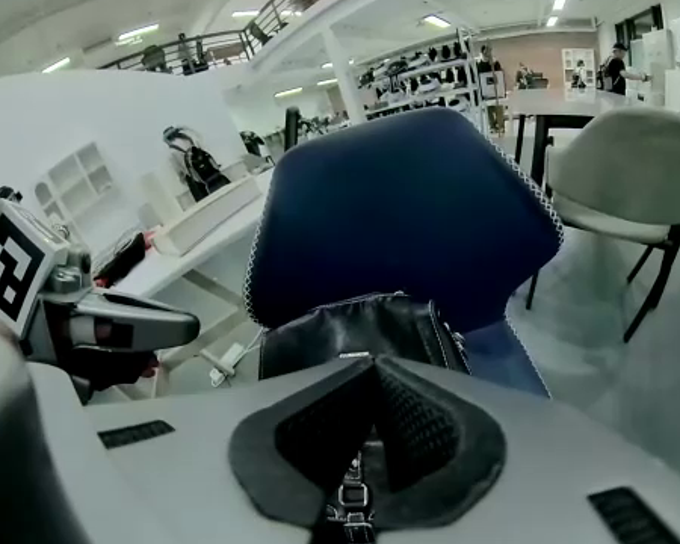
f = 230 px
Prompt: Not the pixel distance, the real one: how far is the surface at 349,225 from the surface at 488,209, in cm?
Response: 18.5 cm

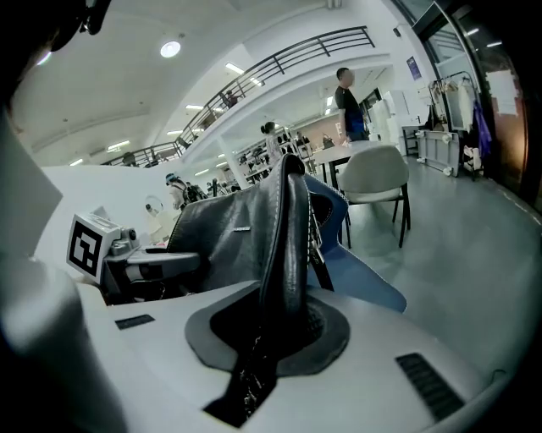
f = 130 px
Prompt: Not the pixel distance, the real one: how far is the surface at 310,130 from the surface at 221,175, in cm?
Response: 429.7 cm

